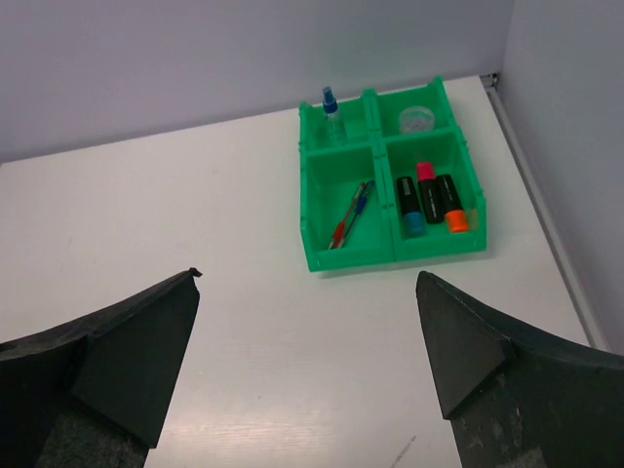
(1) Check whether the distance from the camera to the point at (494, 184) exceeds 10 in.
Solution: Yes.
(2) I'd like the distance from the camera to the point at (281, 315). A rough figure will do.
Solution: 21 in.
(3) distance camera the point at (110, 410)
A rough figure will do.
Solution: 3 in.
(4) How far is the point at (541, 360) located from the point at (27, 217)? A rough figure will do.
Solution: 38 in.
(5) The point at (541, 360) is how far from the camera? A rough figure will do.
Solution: 3 in.
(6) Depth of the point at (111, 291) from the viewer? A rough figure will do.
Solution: 25 in.
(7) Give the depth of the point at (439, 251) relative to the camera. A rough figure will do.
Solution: 20 in.
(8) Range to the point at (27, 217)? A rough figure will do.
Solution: 31 in.
